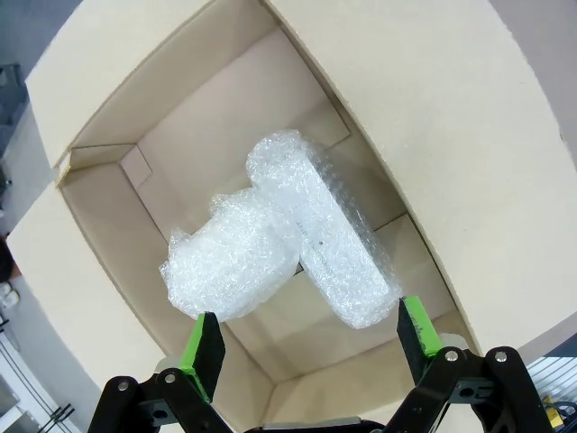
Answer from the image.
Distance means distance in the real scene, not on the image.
Prompt: What's the length of the vector from the point at (76, 327) to the point at (32, 200)?
Response: Roughly 1963 millimeters

Prompt: How far away from the viewer does the point at (30, 150) sit?
Response: Roughly 1532 millimeters

Prompt: Say which is more distant from the camera: the point at (123, 220) or the point at (32, 200).
Response: The point at (32, 200)

Prompt: How far away from the viewer does the point at (71, 94) sit?
Response: Roughly 233 millimeters

